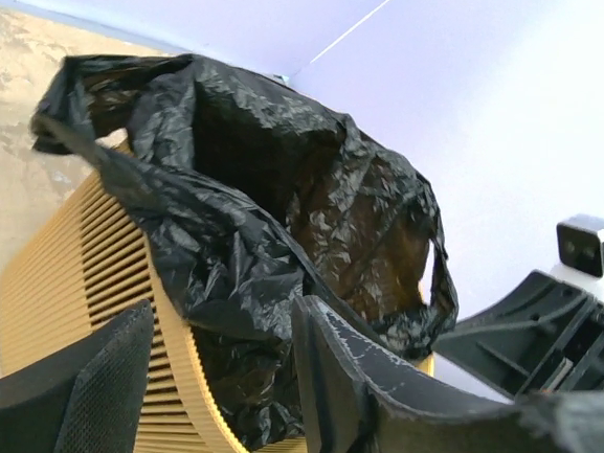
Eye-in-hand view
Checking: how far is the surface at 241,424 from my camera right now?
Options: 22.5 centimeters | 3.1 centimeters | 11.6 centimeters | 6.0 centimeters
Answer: 22.5 centimeters
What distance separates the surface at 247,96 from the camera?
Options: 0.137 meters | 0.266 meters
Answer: 0.266 meters
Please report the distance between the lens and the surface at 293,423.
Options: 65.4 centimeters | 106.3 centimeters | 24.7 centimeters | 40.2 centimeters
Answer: 24.7 centimeters
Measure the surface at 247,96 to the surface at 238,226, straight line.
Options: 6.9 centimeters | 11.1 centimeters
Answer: 11.1 centimeters
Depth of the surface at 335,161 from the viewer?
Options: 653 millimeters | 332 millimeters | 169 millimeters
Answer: 332 millimeters
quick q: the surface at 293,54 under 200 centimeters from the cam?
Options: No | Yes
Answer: Yes
